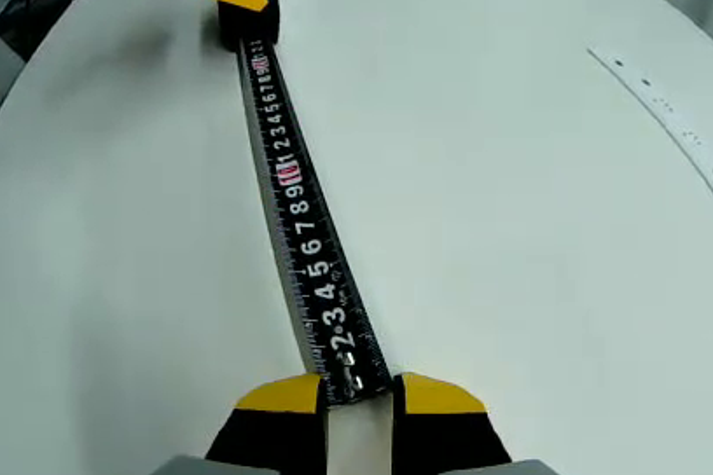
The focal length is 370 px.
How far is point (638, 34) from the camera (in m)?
0.351
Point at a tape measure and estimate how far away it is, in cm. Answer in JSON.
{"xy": [341, 350], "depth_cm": 11.6}
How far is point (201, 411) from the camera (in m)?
0.116
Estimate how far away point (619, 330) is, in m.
0.139
